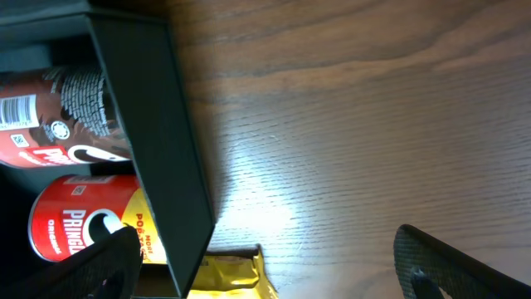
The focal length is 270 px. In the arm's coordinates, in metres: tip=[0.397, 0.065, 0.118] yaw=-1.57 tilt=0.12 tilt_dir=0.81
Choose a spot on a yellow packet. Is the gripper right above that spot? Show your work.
Yellow packet: pixel (231, 277)
Where the gripper would land: (277, 136)
Gap right in the image ≈ -0.039 m
Gap up in the image ≈ -0.133 m
Image right, in the arm's axes = (cos(yaw), sin(yaw)) = (cos(-1.57), sin(-1.57)) = (0.001, -1.000)
Image up, in the arm's axes = (-sin(yaw), cos(yaw)) = (1.000, 0.001)
Move = gap right × image right + gap up × image up = -0.039 × (0.001, -1.000) + (-0.133) × (1.000, 0.001) = (-0.133, 0.039) m
New position = tip + move = (0.397, 0.065) + (-0.133, 0.039) = (0.264, 0.104) m
Distance to move = √((-0.133)² + 0.039²) = 0.139 m
Lined up (within 0.02 m)? 0.139 ≥ 0.02, so no
